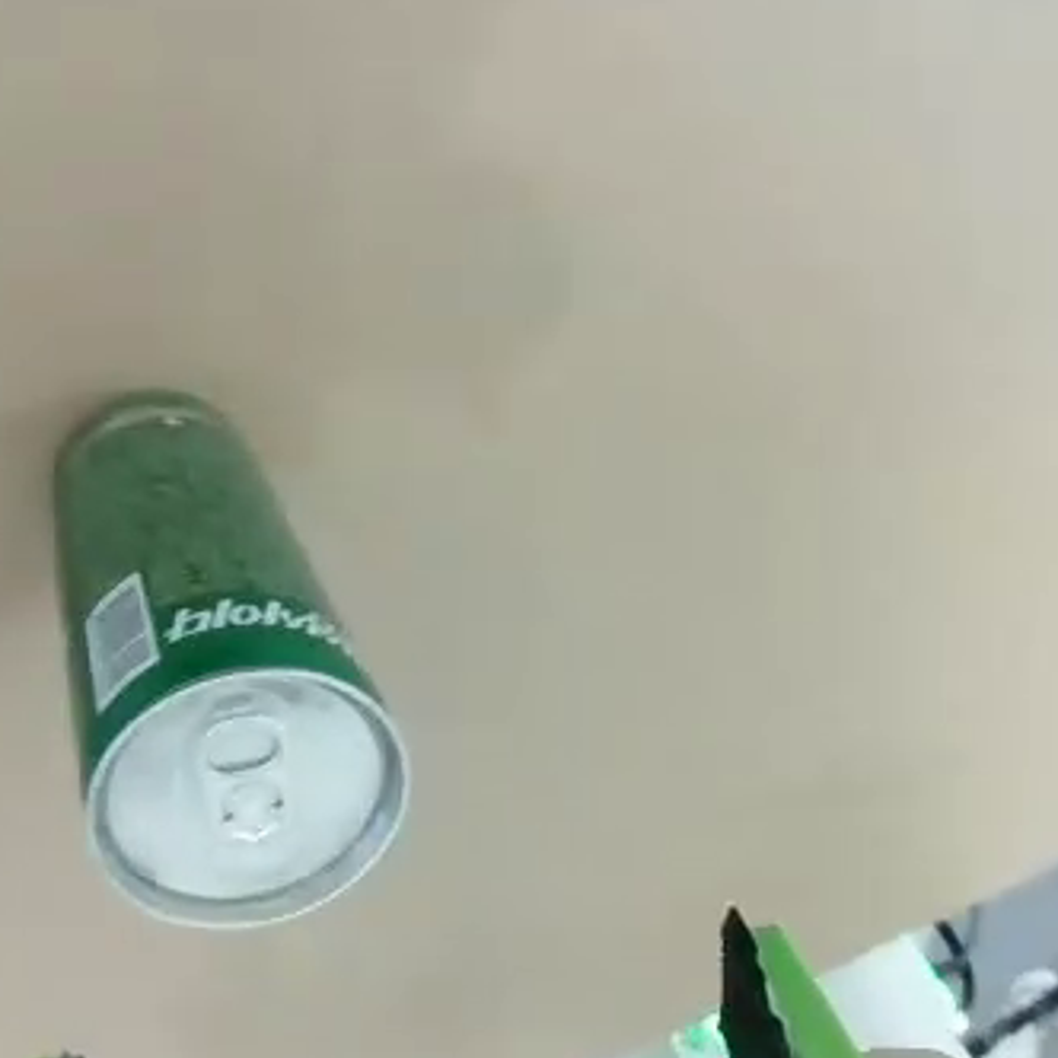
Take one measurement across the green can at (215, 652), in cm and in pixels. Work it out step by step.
Physical span ~ 4.6 cm
Opposite edges: (76, 722), (324, 598)
Span in pixels = sqrt((324 - 76)**2 + (722 - 598)**2) = 277 px
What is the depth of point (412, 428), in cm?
29.4
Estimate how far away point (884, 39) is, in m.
0.256
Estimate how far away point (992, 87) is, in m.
0.271
